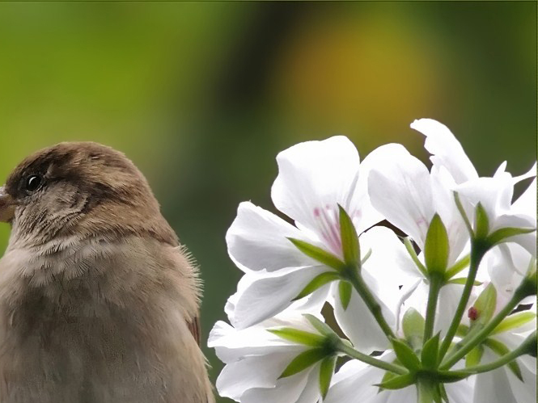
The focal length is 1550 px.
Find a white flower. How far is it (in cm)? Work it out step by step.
Position in the image: (314, 226)
Edges: (235, 325), (348, 140)
Apparent size = √((348 - 235)² + (325 - 140)²) = 217 px
Actual size ≈ 3.9 cm
Depth = focal length · actual size / apparent size = 1550 · 3.9 / 217 = 27.9 cm
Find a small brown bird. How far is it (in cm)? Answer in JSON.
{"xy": [95, 333], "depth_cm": 40.7}
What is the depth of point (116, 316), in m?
0.410
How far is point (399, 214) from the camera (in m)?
0.275
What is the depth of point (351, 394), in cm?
29.1
